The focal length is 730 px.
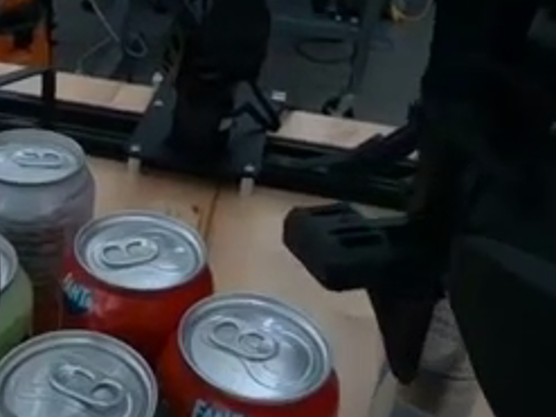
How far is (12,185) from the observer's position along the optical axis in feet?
1.058

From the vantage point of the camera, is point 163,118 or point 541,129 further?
point 163,118

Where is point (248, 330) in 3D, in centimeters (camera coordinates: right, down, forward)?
(-1.1, 4.3, 26.7)

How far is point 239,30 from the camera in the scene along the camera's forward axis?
0.620 metres

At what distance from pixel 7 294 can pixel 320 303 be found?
0.329m

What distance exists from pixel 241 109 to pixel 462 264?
0.600 m

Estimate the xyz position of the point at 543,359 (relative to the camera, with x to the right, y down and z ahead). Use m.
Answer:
(0.031, 0.017, 0.093)

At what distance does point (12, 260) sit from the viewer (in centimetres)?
27.4

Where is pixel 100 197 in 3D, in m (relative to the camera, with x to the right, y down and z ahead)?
(-0.156, -0.010, 0.627)

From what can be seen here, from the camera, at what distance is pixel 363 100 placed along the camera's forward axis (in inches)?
116.37

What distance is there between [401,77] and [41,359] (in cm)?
313.4

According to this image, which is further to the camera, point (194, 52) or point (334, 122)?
point (334, 122)

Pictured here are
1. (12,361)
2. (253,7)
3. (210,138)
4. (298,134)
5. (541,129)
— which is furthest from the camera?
(298,134)

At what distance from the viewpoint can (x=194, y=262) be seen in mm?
297

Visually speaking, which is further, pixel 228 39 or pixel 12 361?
pixel 228 39

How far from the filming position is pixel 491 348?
10.4 centimetres

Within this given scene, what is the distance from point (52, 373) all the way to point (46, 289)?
12.3 cm

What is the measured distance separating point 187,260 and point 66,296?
51 mm

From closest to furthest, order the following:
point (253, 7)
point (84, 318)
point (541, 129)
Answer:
point (84, 318), point (541, 129), point (253, 7)

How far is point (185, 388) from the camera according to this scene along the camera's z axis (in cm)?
24.5

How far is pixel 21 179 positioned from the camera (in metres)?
0.326

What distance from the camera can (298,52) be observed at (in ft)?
11.020

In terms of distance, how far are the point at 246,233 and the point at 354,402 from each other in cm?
18.8
